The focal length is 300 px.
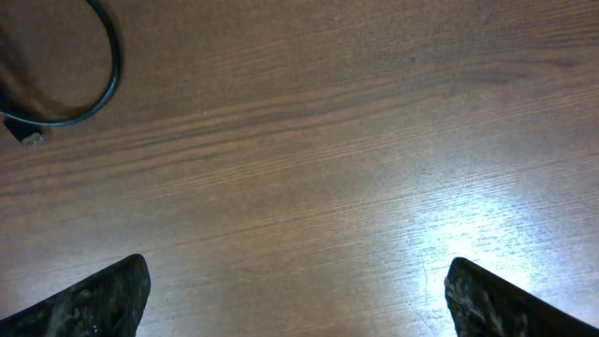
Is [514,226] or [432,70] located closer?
[432,70]

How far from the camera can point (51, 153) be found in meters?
0.249

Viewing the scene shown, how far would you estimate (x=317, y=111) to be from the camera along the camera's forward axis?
0.245 meters

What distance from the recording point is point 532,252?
0.886 ft

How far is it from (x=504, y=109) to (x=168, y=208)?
291mm

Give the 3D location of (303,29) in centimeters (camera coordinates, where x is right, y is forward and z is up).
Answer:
(0.5, 23.4, 10.6)

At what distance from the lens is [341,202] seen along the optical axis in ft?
0.851

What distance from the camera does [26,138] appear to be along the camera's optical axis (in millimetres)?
244

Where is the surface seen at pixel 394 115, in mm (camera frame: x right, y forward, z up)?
(79, 246, 42)

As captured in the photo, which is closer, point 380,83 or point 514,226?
point 380,83

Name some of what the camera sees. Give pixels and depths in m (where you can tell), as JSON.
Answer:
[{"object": "small plug", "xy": [30, 139], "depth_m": 0.244}, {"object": "curled cable", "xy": [115, 65]}]

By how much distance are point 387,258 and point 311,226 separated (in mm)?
75

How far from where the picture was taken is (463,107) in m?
0.246

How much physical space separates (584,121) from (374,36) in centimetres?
18.9

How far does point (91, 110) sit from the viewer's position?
240 mm

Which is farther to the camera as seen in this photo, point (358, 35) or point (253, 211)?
point (253, 211)

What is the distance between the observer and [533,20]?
0.769ft

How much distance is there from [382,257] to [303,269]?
0.070 metres
